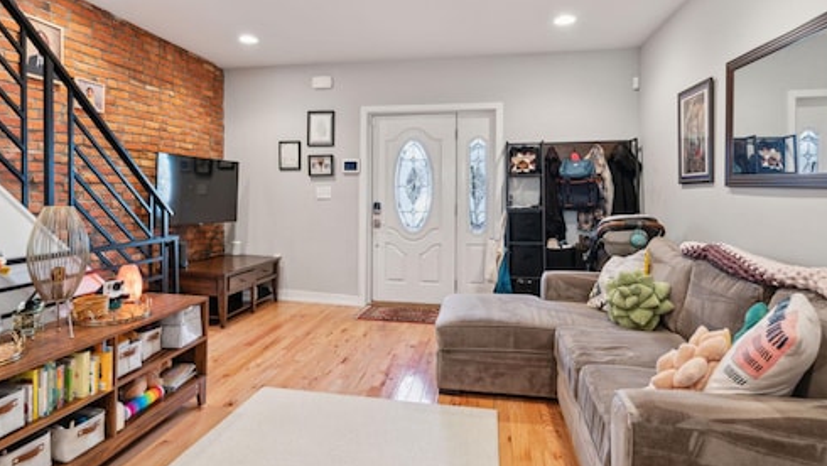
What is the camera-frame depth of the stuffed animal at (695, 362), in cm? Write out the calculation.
Edge pixels: (648, 384), (728, 329)
Actual size across the line of sight ~ 34.2 cm
Apparent size = sqrt((728 - 648)**2 + (384 - 329)**2) = 97 px
Focal length ~ 470 px
Distance = focal length * actual size / apparent size = 470 * 34.2 / 97 = 165.7 cm
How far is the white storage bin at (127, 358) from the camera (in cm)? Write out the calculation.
Edge pixels: (125, 339), (125, 375)
Actual size across the line of sight ~ 16.8 cm
Apparent size = 375 - 339 = 36 px
Distance = focal length * actual size / apparent size = 470 * 16.8 / 36 = 219.3 cm
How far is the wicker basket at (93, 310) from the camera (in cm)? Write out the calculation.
Edge pixels: (72, 311), (108, 311)
Actual size across the line of sight ~ 16.1 cm
Apparent size = 108 - 72 = 36 px
Distance = focal length * actual size / apparent size = 470 * 16.1 / 36 = 210.2 cm
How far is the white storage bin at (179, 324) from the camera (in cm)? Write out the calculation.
Edge pixels: (182, 309), (182, 348)
Actual size across the line of sight ~ 20.6 cm
Apparent size = 348 - 309 = 39 px
Distance = focal length * actual size / apparent size = 470 * 20.6 / 39 = 248.3 cm
